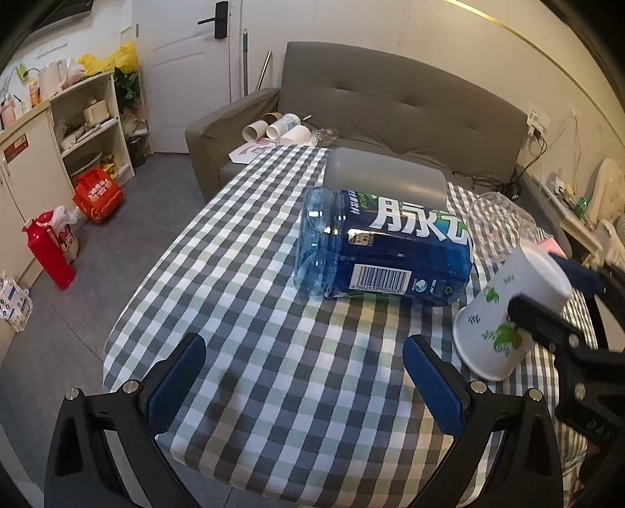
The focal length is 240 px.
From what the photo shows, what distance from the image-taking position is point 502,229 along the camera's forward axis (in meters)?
0.253

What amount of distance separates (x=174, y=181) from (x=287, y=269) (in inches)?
54.70

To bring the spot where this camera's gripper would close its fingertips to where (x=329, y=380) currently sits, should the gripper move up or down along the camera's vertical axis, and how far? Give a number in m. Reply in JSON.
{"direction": "down", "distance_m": 0.031}

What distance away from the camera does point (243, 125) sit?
799 mm

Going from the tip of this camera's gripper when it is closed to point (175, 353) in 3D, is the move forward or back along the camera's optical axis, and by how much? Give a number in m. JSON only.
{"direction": "back", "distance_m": 0.047}

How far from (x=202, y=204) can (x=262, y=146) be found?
456mm

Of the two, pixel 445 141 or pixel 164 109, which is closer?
pixel 445 141

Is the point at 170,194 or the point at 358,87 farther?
the point at 170,194

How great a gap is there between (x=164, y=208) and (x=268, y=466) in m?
1.253

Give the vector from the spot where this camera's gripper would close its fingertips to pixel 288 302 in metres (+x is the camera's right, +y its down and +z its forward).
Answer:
(-0.010, -0.011, 0.033)

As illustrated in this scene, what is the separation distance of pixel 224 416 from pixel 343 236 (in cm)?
11.7

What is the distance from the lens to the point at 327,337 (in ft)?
0.486

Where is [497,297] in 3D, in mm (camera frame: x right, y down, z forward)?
(120, 19, 112)

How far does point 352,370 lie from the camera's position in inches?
5.29

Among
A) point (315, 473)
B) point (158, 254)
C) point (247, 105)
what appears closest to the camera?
point (315, 473)

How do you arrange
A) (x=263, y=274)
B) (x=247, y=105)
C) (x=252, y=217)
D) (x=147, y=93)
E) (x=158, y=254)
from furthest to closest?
1. (x=147, y=93)
2. (x=158, y=254)
3. (x=247, y=105)
4. (x=252, y=217)
5. (x=263, y=274)

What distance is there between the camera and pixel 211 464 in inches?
3.54

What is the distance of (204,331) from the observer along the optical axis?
0.470 feet

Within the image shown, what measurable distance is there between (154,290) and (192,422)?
102mm

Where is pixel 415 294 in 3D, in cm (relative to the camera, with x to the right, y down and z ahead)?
(6.6, 1.5, 13.1)

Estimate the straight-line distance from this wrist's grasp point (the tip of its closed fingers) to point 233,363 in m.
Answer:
0.047

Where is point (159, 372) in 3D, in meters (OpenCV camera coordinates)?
(-0.053, 0.038, 0.070)

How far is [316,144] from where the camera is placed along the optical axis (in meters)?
0.834

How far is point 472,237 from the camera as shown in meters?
0.233

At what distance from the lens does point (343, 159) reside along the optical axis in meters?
0.176

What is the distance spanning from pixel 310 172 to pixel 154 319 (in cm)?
23.8
